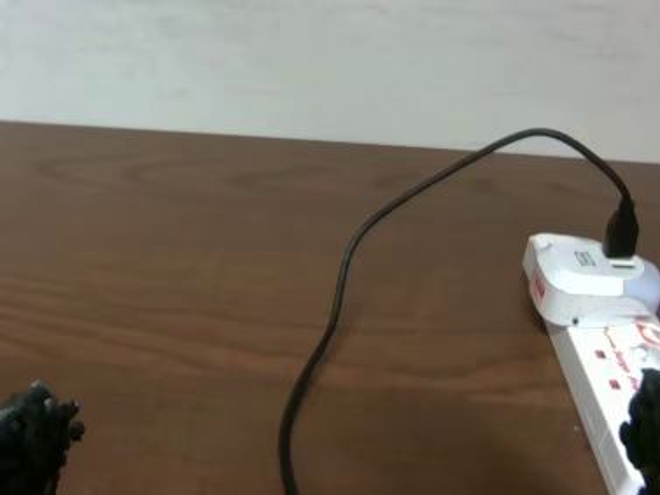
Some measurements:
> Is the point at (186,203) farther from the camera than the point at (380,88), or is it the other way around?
the point at (380,88)
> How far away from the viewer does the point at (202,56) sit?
573mm
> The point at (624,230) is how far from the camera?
333mm
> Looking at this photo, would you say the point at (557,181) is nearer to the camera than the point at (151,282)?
no
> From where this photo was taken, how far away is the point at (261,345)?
349mm
